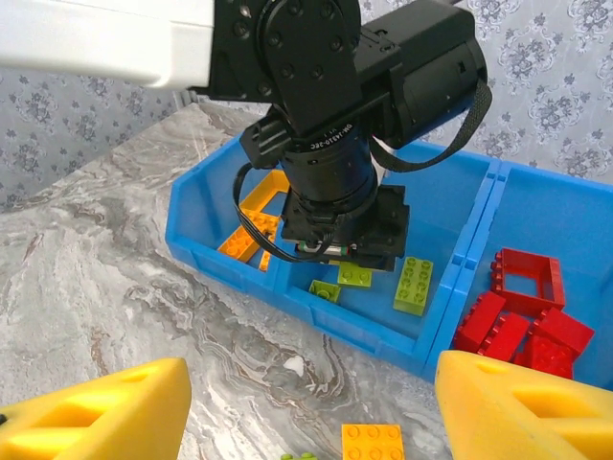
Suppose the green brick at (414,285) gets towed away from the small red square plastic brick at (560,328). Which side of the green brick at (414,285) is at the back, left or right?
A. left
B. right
B
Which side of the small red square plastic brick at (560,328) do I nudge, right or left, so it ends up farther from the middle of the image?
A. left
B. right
A
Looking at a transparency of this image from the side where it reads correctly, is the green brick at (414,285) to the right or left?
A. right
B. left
A
